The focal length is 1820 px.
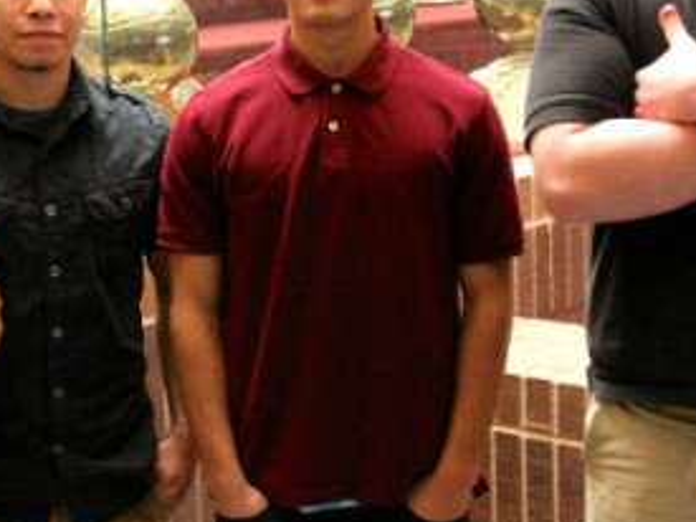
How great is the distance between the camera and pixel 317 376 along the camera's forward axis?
2110 millimetres

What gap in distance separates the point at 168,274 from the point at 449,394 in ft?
1.25

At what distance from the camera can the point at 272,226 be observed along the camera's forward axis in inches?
82.6

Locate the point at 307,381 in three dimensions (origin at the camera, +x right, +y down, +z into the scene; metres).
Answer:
(-0.05, 0.14, 2.11)

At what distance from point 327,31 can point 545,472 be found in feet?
4.83

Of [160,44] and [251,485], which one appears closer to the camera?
[251,485]

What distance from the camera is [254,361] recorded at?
2.14 meters

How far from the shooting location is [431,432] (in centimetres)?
214

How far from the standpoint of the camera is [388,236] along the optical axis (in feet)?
6.85

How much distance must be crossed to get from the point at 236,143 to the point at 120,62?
1.23 meters

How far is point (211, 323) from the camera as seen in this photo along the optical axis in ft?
7.05

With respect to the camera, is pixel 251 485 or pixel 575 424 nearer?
pixel 251 485

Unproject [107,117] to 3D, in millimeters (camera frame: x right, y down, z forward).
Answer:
(-299, -178, 2249)

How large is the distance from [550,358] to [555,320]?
795 millimetres

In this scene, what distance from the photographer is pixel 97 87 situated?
227cm

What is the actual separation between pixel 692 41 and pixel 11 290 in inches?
33.3

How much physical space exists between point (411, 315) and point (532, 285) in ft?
6.89

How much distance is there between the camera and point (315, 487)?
213cm

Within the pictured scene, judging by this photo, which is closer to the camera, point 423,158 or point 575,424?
point 423,158

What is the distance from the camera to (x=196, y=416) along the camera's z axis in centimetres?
215

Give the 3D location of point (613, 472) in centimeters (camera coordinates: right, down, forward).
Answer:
(29, 23, 204)
